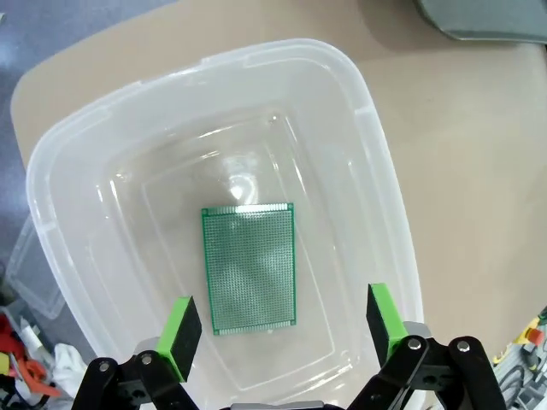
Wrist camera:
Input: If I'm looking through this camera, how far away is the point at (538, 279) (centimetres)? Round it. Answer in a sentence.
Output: Measured from the camera, the point at (538, 279) is 39 cm away.
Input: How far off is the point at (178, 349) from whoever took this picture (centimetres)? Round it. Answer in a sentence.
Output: The camera sees the point at (178, 349) at a depth of 12 cm.
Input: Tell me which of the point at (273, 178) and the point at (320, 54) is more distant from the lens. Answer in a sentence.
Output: For the point at (273, 178) versus the point at (320, 54), the deeper object is the point at (273, 178).
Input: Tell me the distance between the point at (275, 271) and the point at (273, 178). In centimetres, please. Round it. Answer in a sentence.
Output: From the point at (275, 271) to the point at (273, 178) it is 8 cm.
